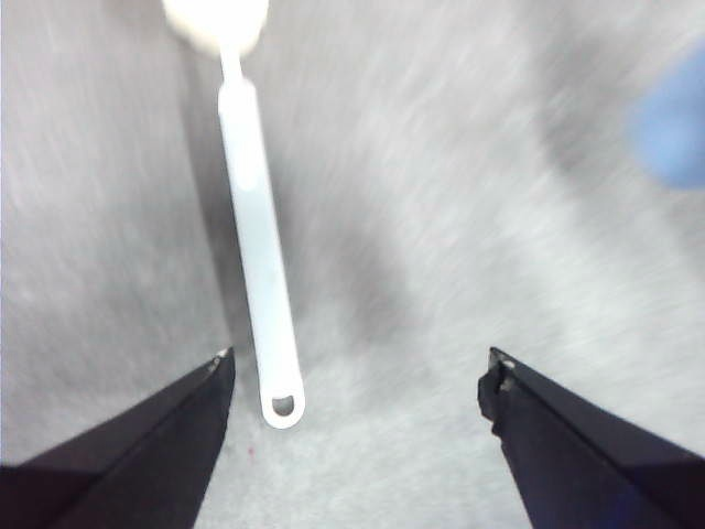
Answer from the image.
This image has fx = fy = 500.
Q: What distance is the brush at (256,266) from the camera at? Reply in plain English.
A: Estimated at 24.0 cm.
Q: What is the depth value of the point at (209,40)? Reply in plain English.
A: Its depth is about 26.6 cm.
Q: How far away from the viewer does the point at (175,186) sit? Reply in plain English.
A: About 25.4 cm.
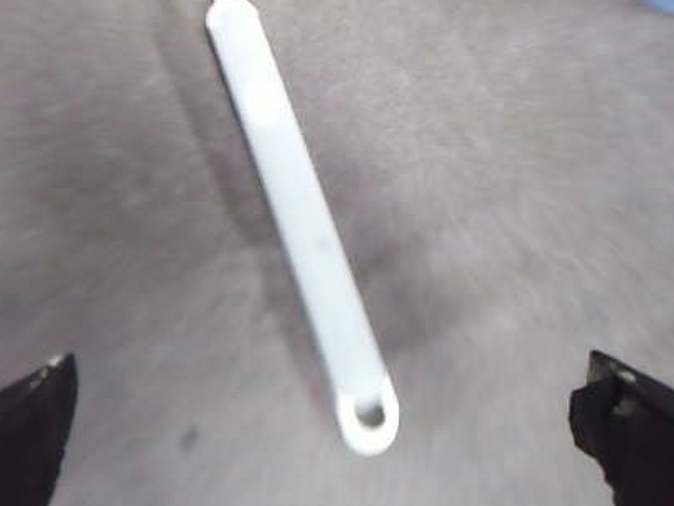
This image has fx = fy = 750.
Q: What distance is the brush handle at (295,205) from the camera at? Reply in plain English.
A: Estimated at 26.1 cm.
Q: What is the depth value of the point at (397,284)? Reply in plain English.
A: Its depth is about 27.3 cm.
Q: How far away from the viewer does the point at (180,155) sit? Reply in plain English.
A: About 27.4 cm.
